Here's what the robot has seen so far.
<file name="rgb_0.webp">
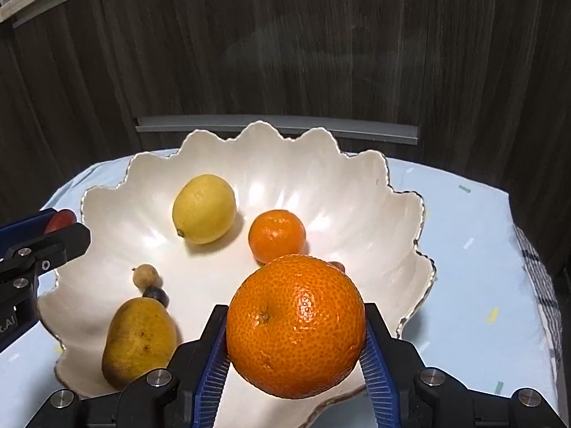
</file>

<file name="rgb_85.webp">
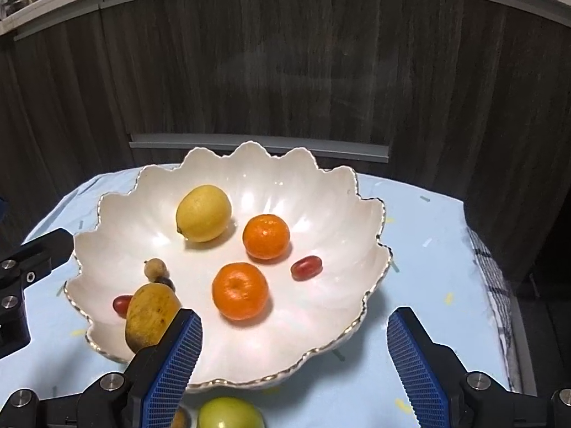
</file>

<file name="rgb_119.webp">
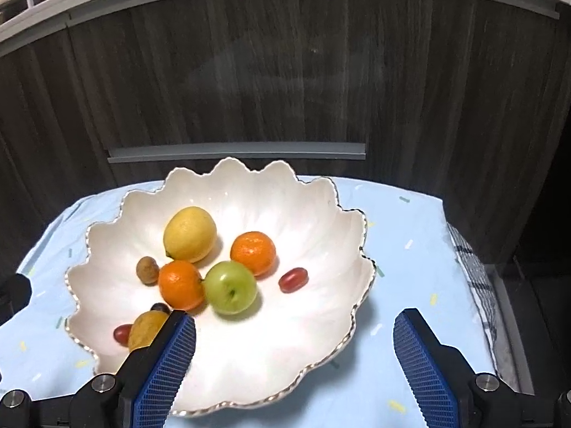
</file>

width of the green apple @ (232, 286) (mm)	45
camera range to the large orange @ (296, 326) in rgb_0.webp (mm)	90
